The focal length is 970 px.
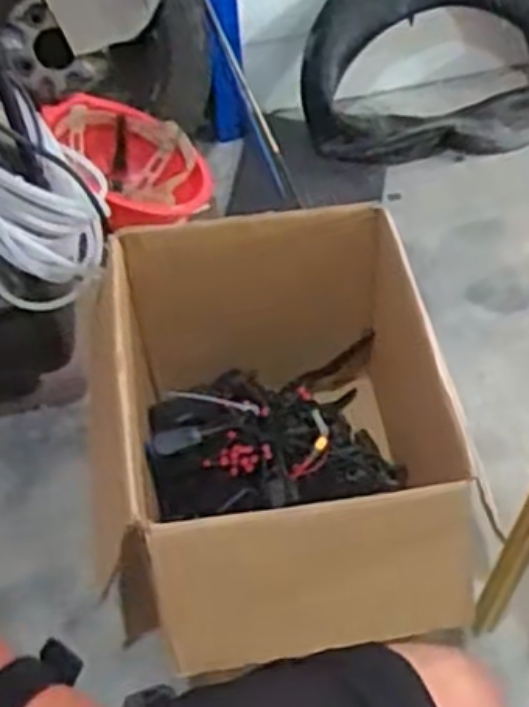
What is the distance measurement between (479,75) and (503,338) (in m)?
0.664

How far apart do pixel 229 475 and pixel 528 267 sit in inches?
25.54

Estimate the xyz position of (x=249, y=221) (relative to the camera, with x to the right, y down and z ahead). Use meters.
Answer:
(-0.015, -0.146, 1.104)

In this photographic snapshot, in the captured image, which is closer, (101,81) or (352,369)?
(352,369)

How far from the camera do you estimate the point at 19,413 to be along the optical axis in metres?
1.307

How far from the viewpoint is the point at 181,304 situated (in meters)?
1.162

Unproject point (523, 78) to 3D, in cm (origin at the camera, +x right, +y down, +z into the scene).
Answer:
(47.8, -50.4, 177.7)

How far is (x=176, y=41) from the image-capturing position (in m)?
1.478

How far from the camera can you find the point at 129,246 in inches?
43.66

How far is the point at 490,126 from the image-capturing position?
162.9cm

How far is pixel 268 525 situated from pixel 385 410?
1.182ft

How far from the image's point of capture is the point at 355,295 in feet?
3.765

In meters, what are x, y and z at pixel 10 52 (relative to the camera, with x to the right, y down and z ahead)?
(-0.361, -0.430, 1.473)

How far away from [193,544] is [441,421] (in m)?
0.392

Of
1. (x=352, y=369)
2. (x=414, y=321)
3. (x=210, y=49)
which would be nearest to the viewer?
(x=414, y=321)

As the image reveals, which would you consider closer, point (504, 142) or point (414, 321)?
point (414, 321)

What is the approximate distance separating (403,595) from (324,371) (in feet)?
1.441

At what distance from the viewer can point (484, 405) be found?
1255 mm

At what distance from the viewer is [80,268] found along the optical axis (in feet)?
3.576

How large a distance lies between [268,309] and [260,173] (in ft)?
1.624

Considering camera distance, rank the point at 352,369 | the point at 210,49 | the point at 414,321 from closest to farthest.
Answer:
the point at 414,321 → the point at 352,369 → the point at 210,49

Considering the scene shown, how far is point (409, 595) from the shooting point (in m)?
0.878
